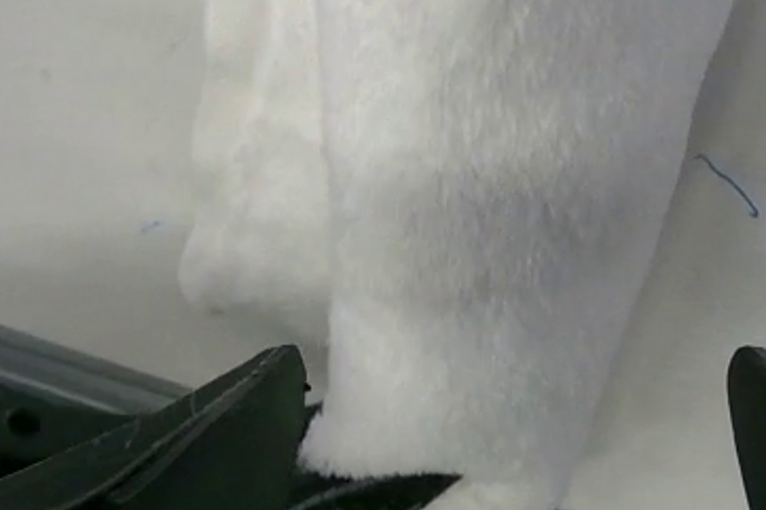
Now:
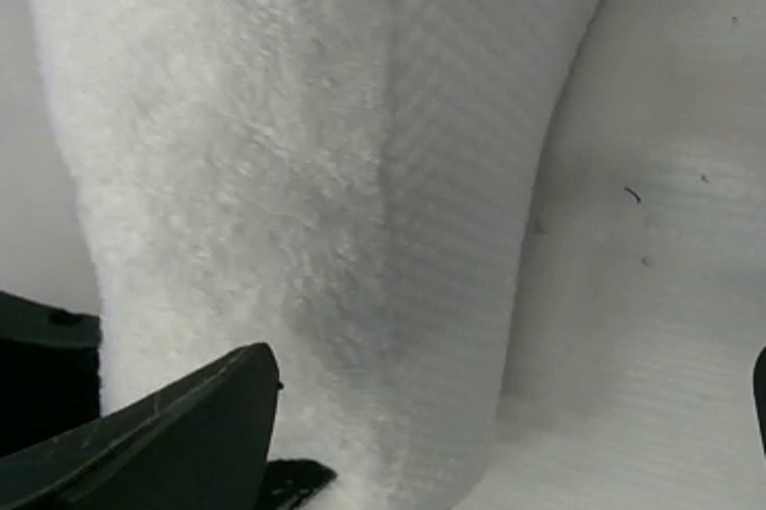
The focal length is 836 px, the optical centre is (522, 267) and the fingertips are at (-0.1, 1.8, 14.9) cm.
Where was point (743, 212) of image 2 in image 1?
[681, 208]
